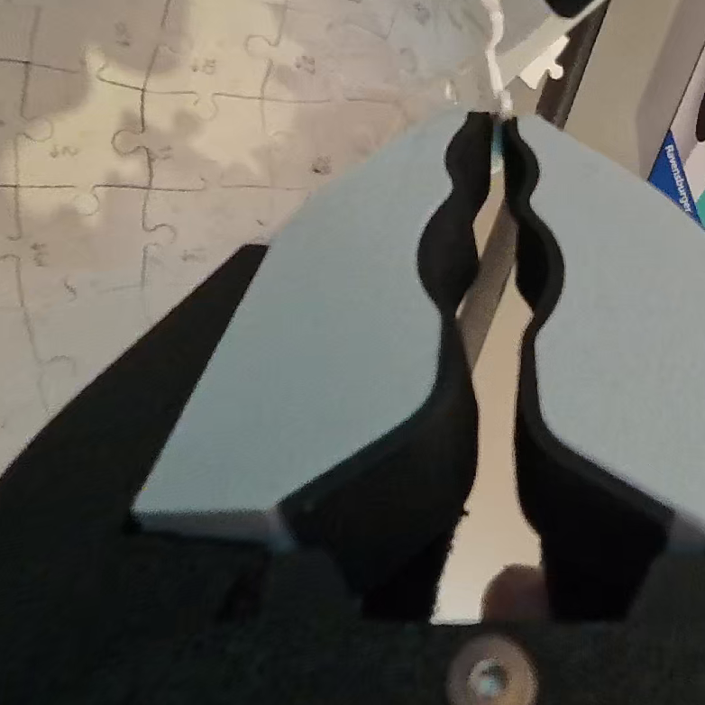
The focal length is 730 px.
**Question:** Which of the spot at pixel 116,163 or the spot at pixel 349,189 is the shorter distance from the camera? Reply in plain English.
**Answer:** Measured from the camera, the closer of the spot at pixel 116,163 and the spot at pixel 349,189 is the spot at pixel 349,189.

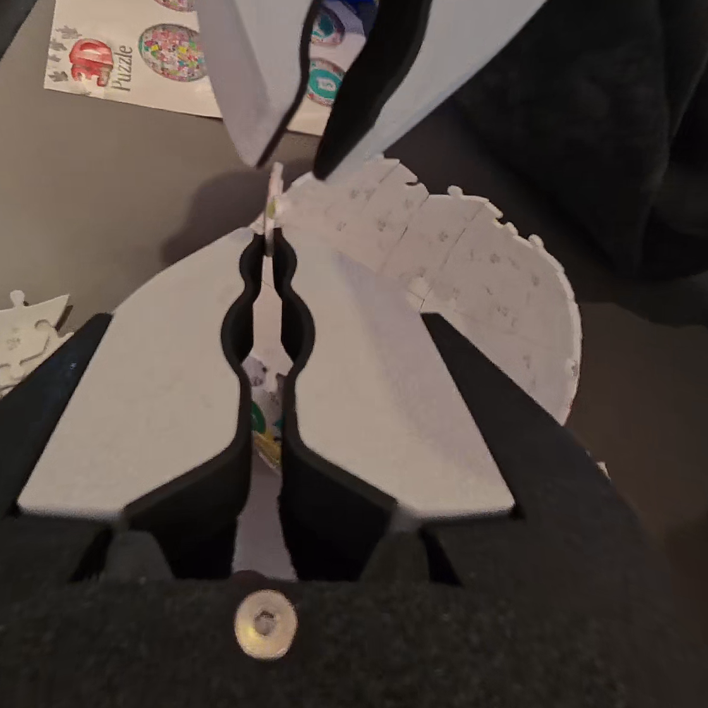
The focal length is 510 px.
**Question:** Which of the spot at pixel 625,324 or the spot at pixel 418,365 is the shorter distance from the camera? Reply in plain English.
**Answer:** Measured from the camera, the closer of the spot at pixel 625,324 and the spot at pixel 418,365 is the spot at pixel 418,365.

